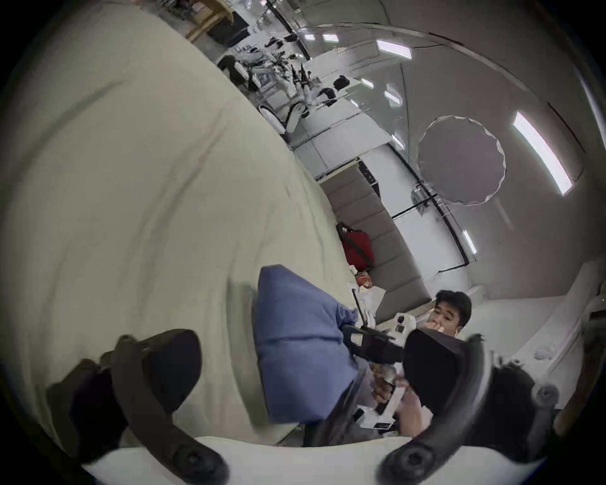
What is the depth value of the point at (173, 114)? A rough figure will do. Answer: That's 17 cm.
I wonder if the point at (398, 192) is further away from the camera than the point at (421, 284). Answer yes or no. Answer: yes
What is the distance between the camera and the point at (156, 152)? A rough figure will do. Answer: Roughly 13 cm.
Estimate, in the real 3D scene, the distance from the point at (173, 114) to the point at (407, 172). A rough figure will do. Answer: I'd say 819 cm.
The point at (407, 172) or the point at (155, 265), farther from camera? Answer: The more distant is the point at (407, 172).
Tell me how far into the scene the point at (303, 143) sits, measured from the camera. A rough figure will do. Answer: The depth is 320 cm.
